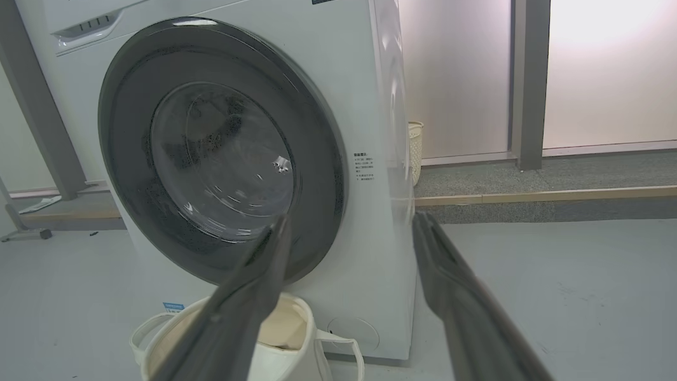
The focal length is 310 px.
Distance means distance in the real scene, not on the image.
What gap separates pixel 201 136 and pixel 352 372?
1.913 ft

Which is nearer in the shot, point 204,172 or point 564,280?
point 204,172

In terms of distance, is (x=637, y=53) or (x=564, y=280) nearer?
(x=564, y=280)

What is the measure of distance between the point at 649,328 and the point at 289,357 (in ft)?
2.58

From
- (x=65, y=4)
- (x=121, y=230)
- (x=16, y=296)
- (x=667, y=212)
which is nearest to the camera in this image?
(x=65, y=4)

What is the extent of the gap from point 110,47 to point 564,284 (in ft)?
3.81

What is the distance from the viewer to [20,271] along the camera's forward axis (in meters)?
1.44

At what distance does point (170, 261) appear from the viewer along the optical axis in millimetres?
676

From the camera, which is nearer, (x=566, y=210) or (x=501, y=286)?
(x=501, y=286)

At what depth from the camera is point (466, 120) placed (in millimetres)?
1331

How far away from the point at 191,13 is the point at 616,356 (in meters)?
1.02

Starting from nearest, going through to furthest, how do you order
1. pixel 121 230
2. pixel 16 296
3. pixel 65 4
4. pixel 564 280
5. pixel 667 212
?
pixel 65 4 < pixel 564 280 < pixel 667 212 < pixel 16 296 < pixel 121 230

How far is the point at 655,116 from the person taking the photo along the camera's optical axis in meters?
1.15

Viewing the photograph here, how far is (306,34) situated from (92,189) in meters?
2.32

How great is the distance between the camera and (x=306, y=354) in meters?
0.50

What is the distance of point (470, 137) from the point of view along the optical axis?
4.453ft

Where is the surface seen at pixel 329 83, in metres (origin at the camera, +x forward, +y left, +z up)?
(0.467, 0.014, 0.162)

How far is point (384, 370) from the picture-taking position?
0.67 m

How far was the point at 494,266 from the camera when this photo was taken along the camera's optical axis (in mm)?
926

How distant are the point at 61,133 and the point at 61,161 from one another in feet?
0.60

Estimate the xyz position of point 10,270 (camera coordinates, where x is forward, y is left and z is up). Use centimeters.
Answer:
(146.6, 154.6, -37.5)

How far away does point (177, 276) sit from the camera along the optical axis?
0.74 m

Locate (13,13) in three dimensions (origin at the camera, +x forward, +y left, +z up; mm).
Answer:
(1705, 1866, 1012)
